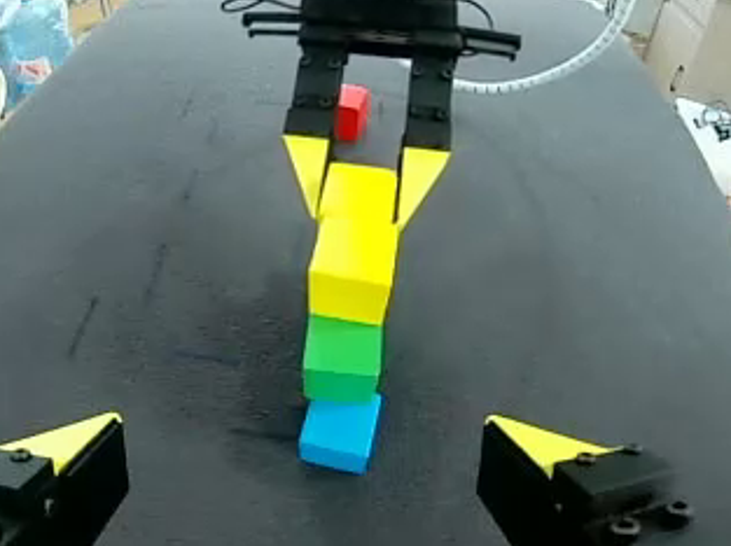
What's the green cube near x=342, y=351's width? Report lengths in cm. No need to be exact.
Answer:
3 centimetres.
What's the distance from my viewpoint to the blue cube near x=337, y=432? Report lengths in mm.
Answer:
197 millimetres.
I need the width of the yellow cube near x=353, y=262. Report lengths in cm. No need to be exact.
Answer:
3 centimetres.
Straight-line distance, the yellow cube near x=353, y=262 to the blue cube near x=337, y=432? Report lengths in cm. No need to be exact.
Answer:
7 centimetres.
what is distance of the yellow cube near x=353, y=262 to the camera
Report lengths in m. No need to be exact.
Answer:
0.18 metres.
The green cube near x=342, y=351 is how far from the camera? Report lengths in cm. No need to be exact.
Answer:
19 centimetres.
